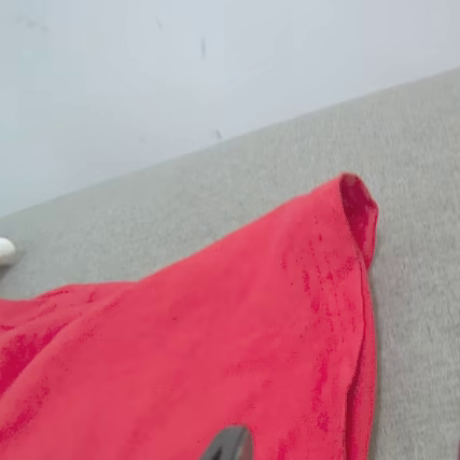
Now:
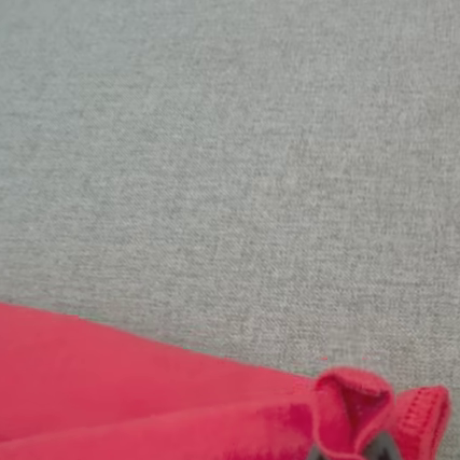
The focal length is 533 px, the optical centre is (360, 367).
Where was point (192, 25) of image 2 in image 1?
[180, 223]
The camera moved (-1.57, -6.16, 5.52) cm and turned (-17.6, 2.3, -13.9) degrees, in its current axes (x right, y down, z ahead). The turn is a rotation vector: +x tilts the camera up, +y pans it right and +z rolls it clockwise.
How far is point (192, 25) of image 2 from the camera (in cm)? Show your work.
In image 1: (180, 223)
Lens distortion: too large to triangulate
Depth ≈ 21.1 cm
